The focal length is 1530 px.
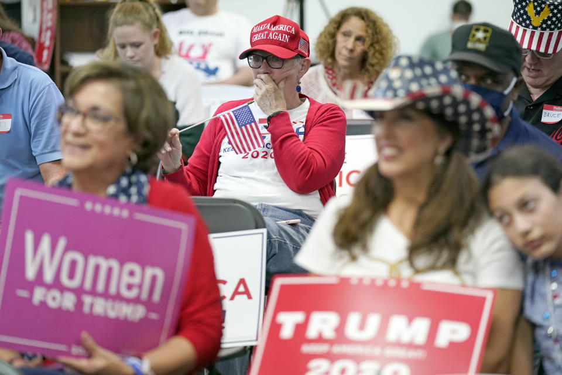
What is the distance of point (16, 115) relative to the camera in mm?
6238

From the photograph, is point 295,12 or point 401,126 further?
point 295,12

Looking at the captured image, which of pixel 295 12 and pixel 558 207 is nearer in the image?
pixel 558 207

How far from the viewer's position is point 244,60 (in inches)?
468

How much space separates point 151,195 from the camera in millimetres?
3873

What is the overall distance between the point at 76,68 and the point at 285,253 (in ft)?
6.87

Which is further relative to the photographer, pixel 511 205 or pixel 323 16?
pixel 323 16

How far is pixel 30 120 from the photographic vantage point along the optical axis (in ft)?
20.6

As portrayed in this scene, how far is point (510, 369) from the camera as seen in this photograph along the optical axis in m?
3.81

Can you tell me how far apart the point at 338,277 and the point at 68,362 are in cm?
66

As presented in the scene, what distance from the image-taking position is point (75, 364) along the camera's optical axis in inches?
133

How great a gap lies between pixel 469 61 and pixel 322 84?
465 centimetres

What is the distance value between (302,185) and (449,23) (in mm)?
9783

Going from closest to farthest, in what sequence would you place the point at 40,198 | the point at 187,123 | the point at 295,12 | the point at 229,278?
1. the point at 40,198
2. the point at 229,278
3. the point at 187,123
4. the point at 295,12

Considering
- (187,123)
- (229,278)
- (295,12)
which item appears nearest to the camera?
(229,278)

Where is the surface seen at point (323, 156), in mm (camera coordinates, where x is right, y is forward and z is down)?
(178, 6398, -129)

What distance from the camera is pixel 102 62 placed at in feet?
12.7

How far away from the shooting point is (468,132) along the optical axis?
374 cm

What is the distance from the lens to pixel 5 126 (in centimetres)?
625

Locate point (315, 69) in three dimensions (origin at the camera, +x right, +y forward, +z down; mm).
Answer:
(218, 9570, -740)

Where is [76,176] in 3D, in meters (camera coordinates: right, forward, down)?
(-0.52, 3.90, -0.03)

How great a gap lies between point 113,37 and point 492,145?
5.99 metres

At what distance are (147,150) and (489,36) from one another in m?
1.26
